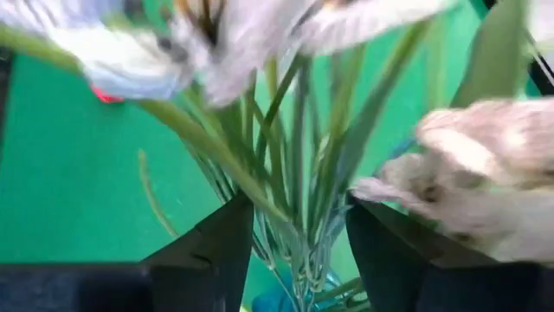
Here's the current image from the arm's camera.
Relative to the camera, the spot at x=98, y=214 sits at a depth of 314 mm.
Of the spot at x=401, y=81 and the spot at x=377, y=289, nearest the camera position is the spot at x=377, y=289.
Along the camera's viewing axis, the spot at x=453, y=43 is 438 mm out.
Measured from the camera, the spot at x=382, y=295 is 80 mm away.
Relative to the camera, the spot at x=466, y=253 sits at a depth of 61 mm.
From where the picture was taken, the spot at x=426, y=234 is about 69 mm away.
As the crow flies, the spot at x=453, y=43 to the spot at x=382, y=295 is 487 mm.
